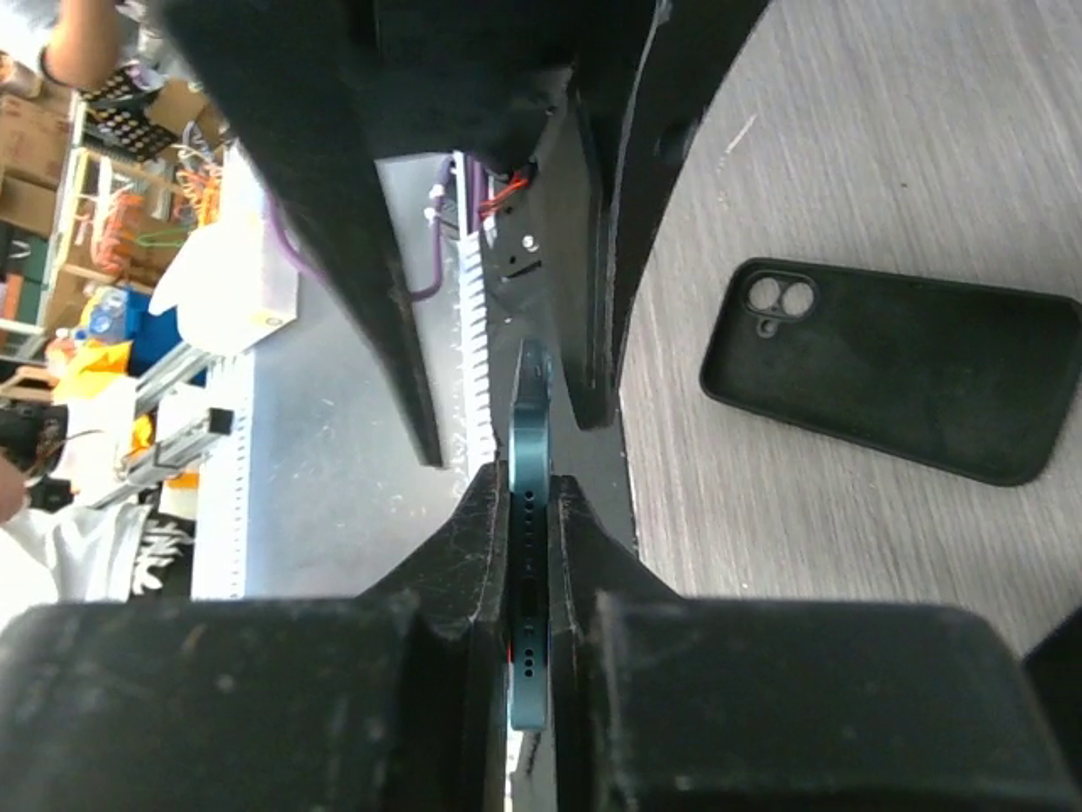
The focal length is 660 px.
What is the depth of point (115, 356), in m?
2.180
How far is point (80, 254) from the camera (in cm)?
294.0
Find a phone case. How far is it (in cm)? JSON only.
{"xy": [952, 376], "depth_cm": 26.9}
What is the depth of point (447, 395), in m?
0.490
